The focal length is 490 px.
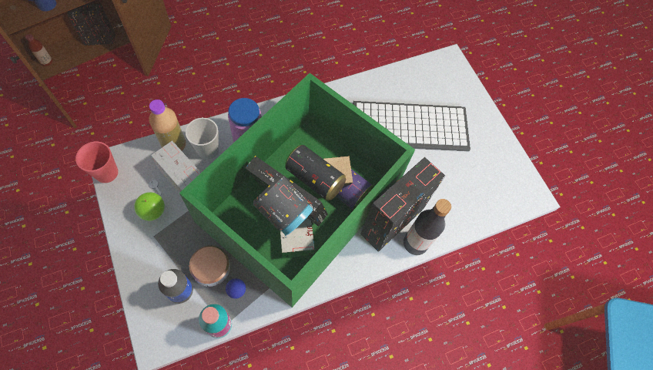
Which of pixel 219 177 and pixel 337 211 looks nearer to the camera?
pixel 219 177

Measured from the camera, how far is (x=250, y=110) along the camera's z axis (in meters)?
1.106

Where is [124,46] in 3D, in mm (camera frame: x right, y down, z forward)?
(-1022, -699, 2456)

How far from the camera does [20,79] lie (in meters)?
2.338

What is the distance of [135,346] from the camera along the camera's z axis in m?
1.007

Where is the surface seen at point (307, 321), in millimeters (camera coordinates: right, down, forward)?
(-76, 546, 1952)

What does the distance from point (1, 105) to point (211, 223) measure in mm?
1888

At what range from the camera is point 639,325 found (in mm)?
1563

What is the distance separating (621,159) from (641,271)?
55.5cm

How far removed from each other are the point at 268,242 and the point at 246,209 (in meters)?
0.098

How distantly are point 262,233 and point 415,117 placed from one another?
19.56 inches

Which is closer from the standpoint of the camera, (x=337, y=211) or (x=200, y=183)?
(x=200, y=183)

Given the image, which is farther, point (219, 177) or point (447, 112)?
point (447, 112)

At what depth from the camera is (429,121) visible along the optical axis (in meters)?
1.267

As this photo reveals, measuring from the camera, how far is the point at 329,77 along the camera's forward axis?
2457mm

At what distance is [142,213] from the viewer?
107.7 cm

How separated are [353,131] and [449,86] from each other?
1.194 ft

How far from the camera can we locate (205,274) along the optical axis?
1041 mm

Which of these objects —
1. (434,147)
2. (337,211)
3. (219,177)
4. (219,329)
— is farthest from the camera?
(434,147)

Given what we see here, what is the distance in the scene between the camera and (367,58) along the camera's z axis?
99.25 inches

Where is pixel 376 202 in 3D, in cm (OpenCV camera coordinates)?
(10.0, 3.4, 96.8)

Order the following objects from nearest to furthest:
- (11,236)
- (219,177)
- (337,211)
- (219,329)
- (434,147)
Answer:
(219,329) < (219,177) < (337,211) < (434,147) < (11,236)

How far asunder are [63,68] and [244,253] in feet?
6.352
